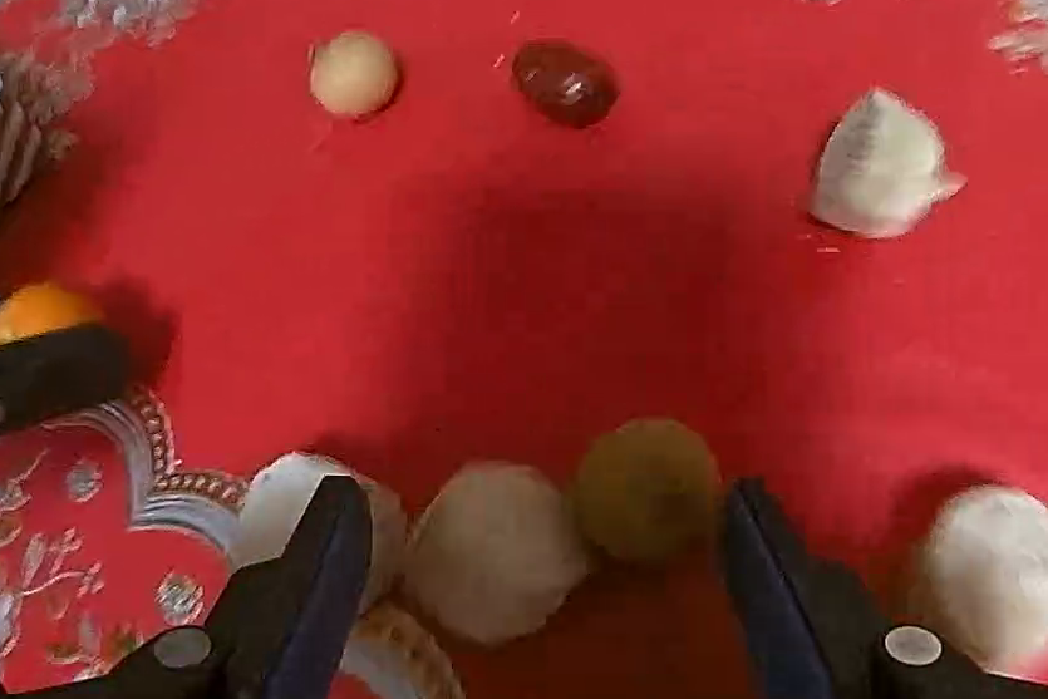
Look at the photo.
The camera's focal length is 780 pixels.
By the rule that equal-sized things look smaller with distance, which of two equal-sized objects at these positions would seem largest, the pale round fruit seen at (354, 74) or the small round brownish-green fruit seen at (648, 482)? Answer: The small round brownish-green fruit.
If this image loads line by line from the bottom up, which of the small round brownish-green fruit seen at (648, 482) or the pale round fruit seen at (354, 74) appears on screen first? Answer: The small round brownish-green fruit.
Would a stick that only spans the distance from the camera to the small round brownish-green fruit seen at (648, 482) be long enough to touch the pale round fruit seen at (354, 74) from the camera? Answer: No.
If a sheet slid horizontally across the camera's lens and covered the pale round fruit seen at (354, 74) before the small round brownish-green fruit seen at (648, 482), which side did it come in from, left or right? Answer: Left.
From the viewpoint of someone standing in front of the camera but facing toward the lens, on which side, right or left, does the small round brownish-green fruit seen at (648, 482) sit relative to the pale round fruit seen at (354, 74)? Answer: Left.
